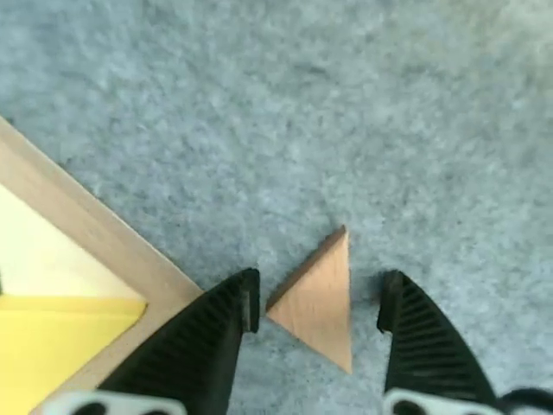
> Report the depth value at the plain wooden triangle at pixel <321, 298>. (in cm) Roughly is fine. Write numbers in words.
Eleven centimetres.
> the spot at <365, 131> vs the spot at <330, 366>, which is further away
The spot at <330, 366>.
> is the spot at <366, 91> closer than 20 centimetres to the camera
Yes.
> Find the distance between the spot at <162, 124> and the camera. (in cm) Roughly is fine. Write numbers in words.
Ten centimetres.
